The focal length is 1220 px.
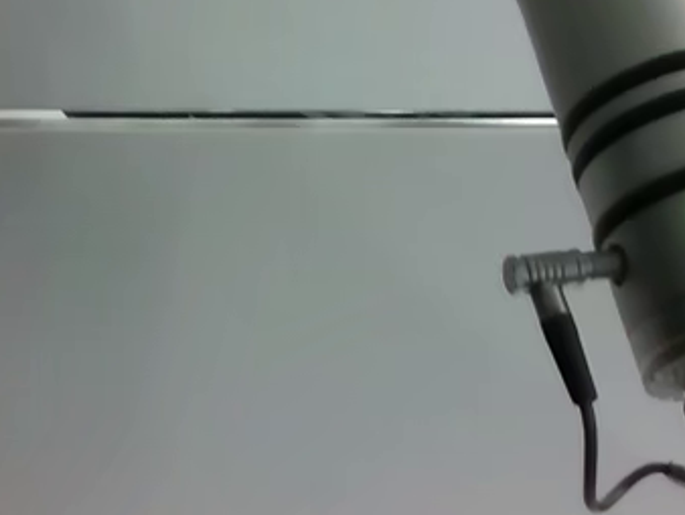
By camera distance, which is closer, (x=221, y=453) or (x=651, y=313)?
(x=651, y=313)

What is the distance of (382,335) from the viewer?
67.9 cm

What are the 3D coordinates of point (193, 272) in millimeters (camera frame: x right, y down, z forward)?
(-75, 8, 618)

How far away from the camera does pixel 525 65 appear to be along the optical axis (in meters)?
0.674

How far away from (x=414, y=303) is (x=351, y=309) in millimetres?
40

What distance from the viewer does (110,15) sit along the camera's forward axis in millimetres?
563

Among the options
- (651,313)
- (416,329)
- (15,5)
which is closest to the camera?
(651,313)

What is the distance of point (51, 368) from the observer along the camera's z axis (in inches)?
23.64

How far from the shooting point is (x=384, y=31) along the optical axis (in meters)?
0.635

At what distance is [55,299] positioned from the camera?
0.591 m

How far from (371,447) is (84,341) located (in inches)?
7.29

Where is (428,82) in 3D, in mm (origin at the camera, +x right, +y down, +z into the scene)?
(45, -93, 652)

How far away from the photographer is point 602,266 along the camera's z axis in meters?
0.334

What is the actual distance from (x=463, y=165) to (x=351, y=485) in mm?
193

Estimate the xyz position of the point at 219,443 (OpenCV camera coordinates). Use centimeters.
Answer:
(-6.5, 9.9, 65.3)

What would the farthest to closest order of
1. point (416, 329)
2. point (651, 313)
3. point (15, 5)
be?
point (416, 329), point (15, 5), point (651, 313)

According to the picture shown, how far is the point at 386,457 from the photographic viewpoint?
0.706m

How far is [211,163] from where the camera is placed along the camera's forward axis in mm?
605

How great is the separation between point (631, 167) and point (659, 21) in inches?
1.76

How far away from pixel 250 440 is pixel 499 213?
18.8cm

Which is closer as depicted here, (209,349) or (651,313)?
(651,313)

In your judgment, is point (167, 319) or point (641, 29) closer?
point (641, 29)

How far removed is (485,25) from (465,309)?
158mm
